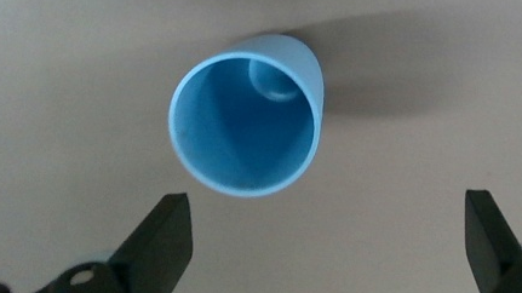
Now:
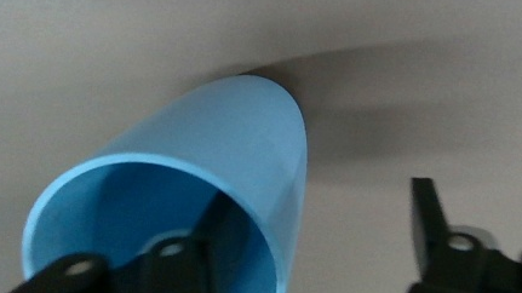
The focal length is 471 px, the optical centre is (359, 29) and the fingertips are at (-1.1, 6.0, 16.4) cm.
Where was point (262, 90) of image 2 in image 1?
[293, 42]
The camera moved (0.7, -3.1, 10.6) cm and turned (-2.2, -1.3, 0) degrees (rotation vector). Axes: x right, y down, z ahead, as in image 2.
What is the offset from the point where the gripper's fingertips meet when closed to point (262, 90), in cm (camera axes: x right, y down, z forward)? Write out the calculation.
In image 1: (293, 42)
Lens distortion: small
Without the rotation = (293, 42) rotated by (2.2, 1.3, 0) degrees = (304, 24)
Shift in y = 24 - 90 = -66 px
Pixels from centre = 24 - 29 = -5 px
Depth = (focal length * move down - pixels from centre * move ahead) / shift = (471 * (-3.1) - (-5) * 10.6) / (-66) = (-1460.1 - (-53)) / (-66) = -1407.1 / (-66) = 21.3 cm
Right of the camera = (x - centre x) * depth / focal length = (262 - 359) * 21.3 / 471 = -4.4 cm
Down from the camera = (y - centre y) * depth / focal length = (90 - 29) * 21.3 / 471 = 2.8 cm
Offset = (right, down, depth) - fingertips = (-4.4, 2.8, 21.3) - (-1.1, 6.0, 16.4) = (-3.3, -3.2, 4.9) cm
If I closed now, would that point be between the fingertips? no
